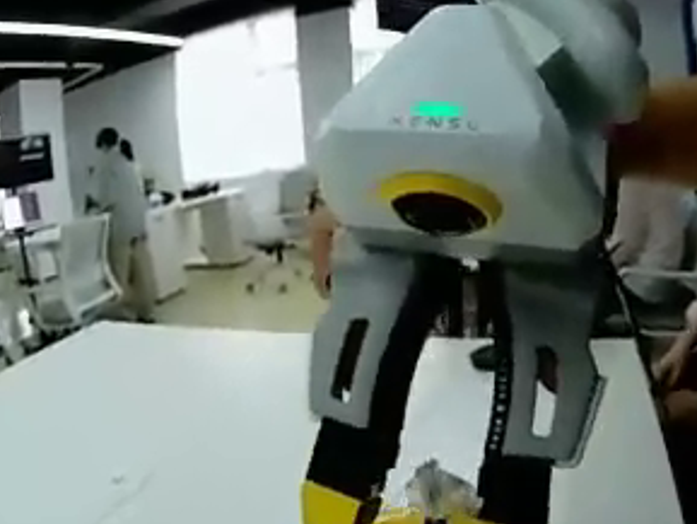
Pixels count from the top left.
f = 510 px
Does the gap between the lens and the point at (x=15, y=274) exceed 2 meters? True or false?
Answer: True
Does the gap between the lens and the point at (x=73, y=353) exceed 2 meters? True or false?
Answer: False
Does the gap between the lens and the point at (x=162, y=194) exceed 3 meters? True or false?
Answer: True
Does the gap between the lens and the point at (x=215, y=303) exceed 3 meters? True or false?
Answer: True
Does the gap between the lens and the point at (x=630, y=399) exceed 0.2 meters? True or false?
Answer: True
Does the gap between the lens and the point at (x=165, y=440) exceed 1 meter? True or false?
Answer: False
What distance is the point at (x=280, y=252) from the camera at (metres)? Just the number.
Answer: 4.83
